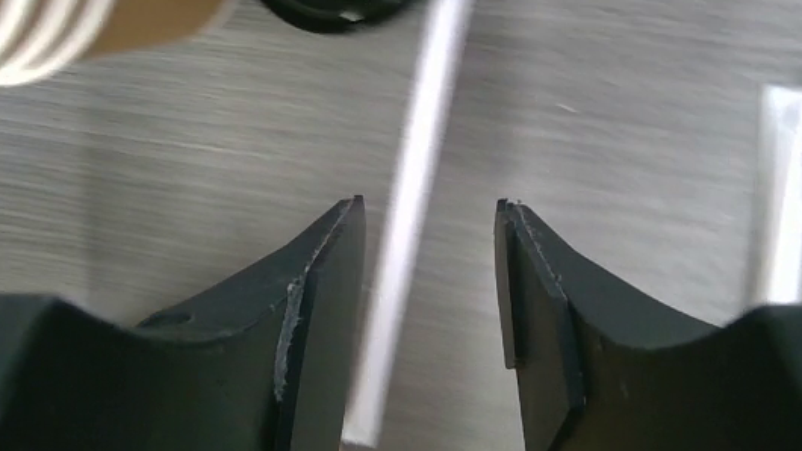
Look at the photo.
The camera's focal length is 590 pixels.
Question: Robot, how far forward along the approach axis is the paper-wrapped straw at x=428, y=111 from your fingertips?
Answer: 0.08 m

